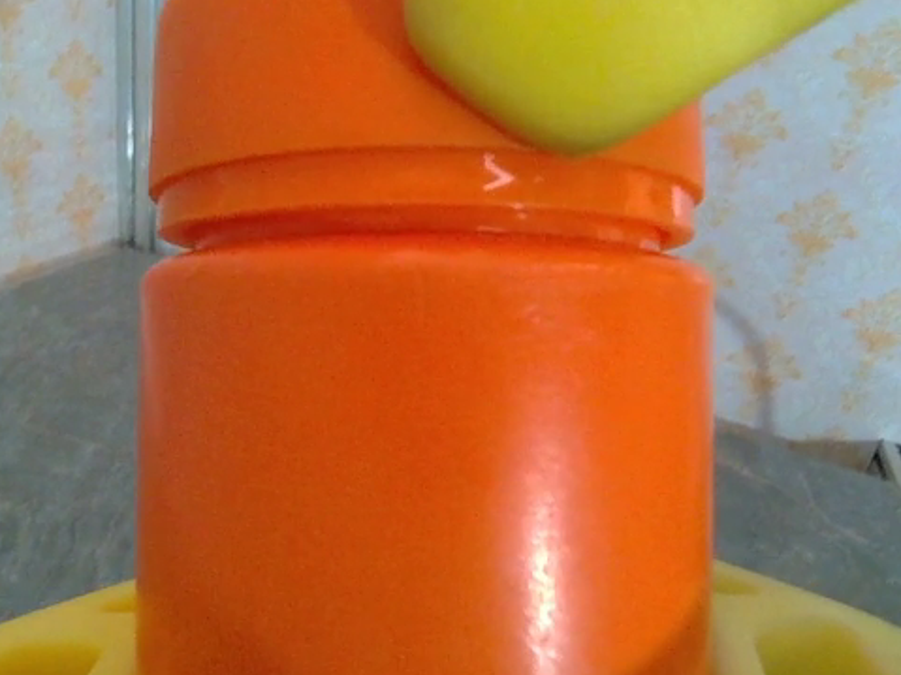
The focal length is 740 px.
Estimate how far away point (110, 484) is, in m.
0.409
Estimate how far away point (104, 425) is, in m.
0.458
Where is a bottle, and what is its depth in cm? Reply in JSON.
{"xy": [426, 429], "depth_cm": 5.2}
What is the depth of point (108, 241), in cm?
76.7
